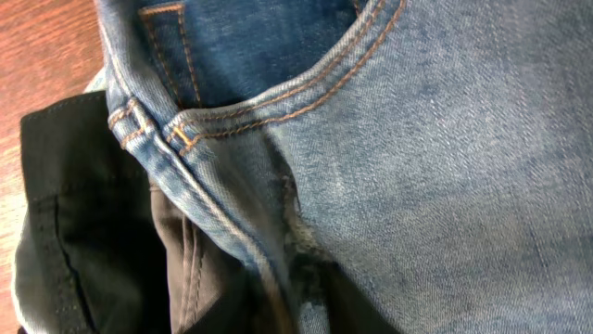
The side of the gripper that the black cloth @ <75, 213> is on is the left.
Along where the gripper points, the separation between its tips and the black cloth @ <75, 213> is 18 mm.
